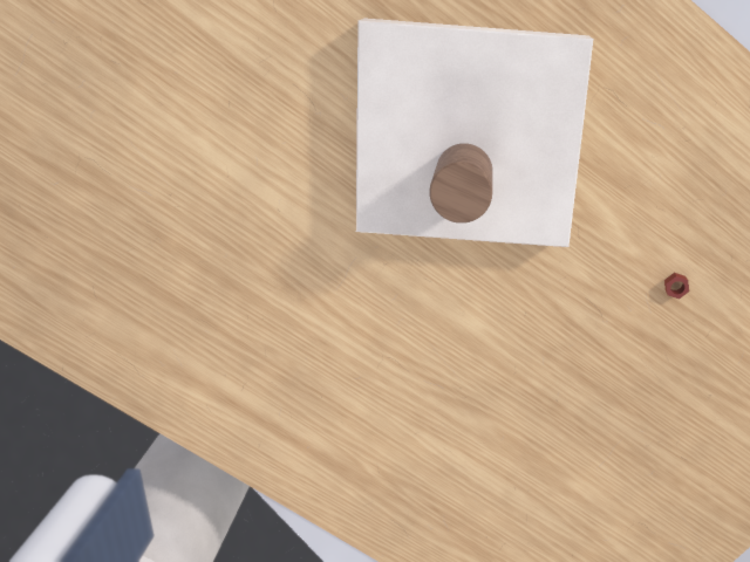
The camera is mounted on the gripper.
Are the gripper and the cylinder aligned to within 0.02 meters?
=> Nope
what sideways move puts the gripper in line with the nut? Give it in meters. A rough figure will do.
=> Just about 0.11 meters right.
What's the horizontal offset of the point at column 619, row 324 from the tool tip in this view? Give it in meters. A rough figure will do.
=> Looks like 0.08 meters right.
